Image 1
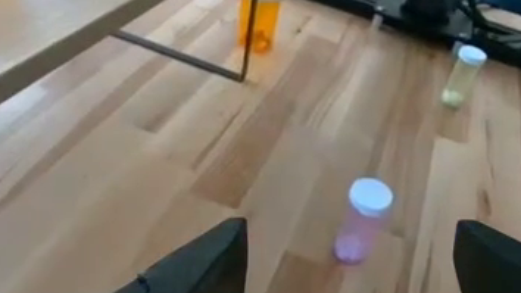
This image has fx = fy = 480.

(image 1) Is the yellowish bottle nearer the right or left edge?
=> right
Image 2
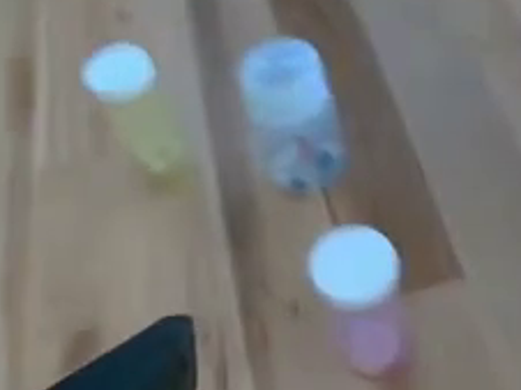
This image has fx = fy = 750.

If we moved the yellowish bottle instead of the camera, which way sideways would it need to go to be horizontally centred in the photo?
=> right
